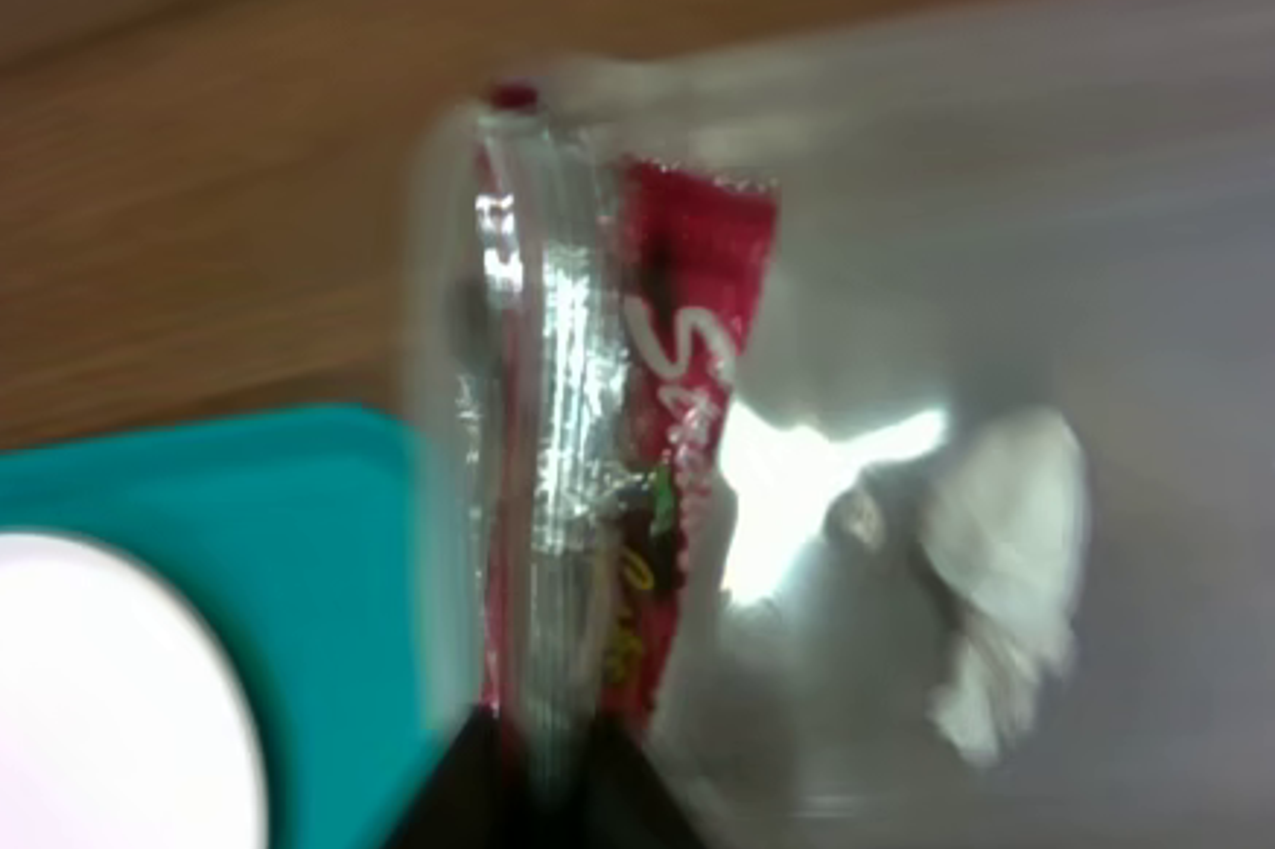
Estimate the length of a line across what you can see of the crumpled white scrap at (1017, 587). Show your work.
True size ≈ 3.3 cm
Edges: (943, 587), (1080, 587)
Size in the image = 1080 − 943 = 137 px
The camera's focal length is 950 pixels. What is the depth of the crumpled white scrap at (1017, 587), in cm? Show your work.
Distance from the camera = focal length × true size / size in the image = 950 × 3.3 / 137 = 22.9 cm
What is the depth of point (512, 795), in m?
0.079
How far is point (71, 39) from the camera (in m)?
0.376
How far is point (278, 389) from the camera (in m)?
0.327
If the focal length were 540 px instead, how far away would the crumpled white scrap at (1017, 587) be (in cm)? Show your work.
Distance from the camera = focal length × true size / size in the image = 540 × 3.3 / 137 = 13.0 cm
